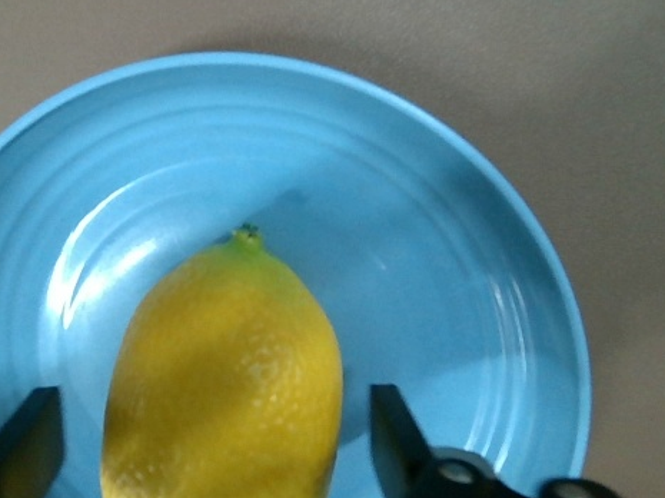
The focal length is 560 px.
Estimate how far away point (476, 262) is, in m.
0.15
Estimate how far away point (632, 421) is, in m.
0.17
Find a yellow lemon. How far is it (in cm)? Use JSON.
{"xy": [222, 392], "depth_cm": 12.5}
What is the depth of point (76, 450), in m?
0.18
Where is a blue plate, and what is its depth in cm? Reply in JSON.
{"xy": [421, 221], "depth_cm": 15.2}
